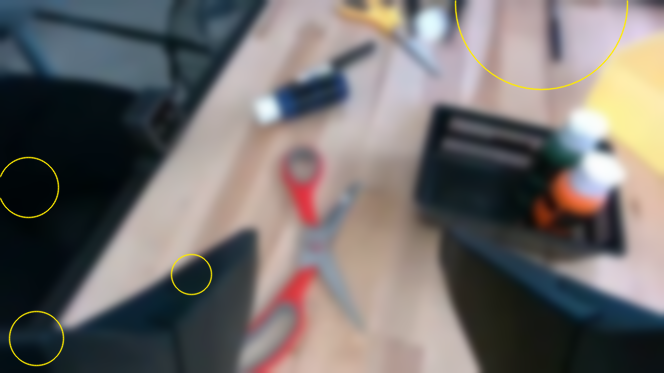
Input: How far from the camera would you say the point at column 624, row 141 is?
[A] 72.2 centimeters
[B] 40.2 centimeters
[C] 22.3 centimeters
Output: [B]
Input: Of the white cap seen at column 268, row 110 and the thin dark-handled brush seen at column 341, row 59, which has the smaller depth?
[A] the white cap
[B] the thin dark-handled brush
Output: [A]
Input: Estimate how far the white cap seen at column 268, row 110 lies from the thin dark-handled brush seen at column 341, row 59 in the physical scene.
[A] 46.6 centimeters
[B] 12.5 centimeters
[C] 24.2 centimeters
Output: [B]
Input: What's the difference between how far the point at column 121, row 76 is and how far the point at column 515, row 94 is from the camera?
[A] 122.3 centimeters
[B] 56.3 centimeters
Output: [A]
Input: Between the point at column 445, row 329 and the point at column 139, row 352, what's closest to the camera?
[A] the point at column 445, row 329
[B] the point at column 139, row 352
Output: [B]
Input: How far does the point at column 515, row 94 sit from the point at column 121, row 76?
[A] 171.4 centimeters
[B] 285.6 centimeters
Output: [A]
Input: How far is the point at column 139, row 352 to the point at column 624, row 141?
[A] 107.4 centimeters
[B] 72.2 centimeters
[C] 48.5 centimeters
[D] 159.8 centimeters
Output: [C]
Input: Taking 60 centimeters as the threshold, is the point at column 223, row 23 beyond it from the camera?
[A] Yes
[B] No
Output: [A]
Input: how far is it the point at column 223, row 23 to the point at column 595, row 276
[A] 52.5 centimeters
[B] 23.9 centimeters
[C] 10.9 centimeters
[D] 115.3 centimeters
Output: [D]
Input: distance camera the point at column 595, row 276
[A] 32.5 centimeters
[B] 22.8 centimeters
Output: [A]
